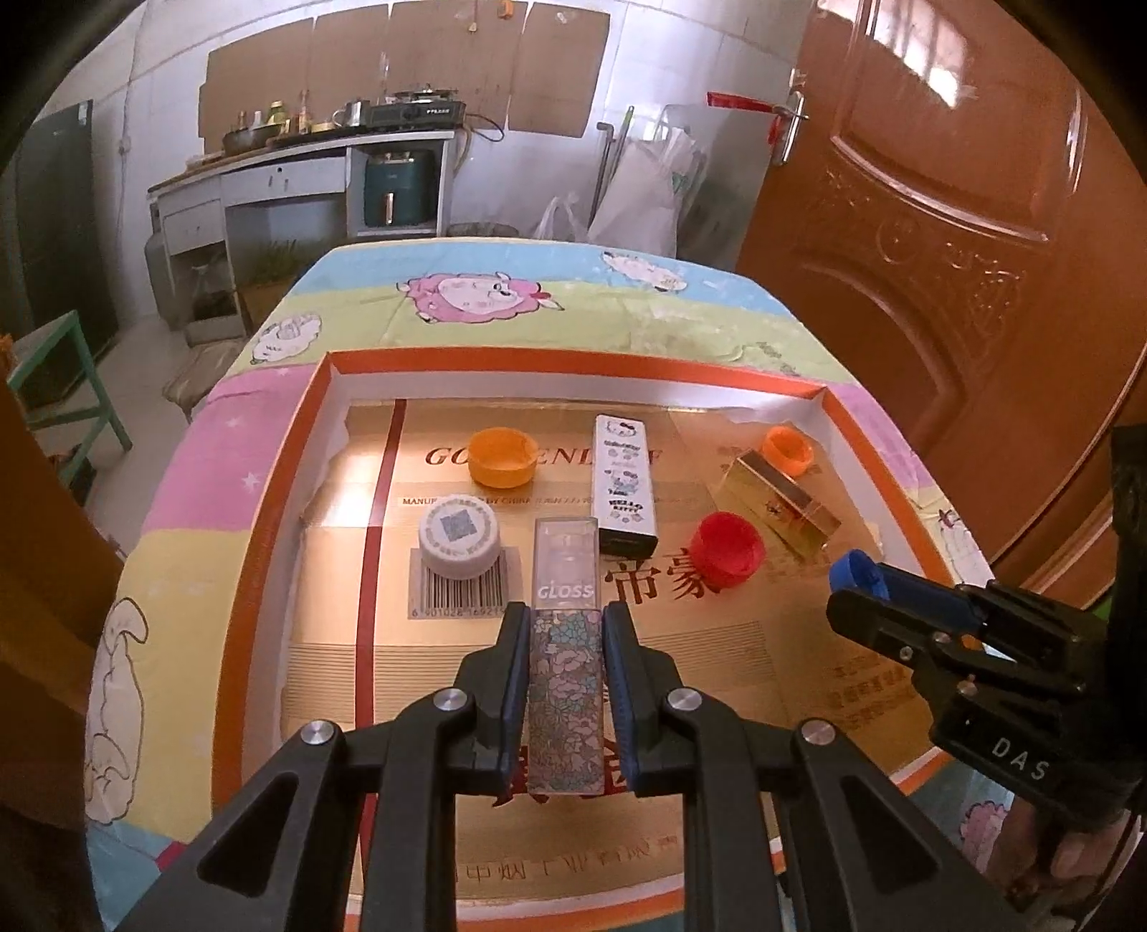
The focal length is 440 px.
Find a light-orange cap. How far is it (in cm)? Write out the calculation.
Location: (502, 455)
Opposite edges: (467, 458), (538, 458)
Span in the image = 538 - 467 = 71 px
Physical span ≈ 3.0 cm
Distance from the camera = focal length * physical span / span in the image = 440 * 3.0 / 71 = 18.6 cm
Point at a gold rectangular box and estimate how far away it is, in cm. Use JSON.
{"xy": [780, 512], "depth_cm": 18.8}
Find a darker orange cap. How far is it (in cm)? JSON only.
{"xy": [787, 448], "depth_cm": 23.4}
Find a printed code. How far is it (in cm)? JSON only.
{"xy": [458, 523], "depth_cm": 15.2}
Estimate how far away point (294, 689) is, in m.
0.116
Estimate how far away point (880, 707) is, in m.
0.143
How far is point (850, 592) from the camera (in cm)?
13.5
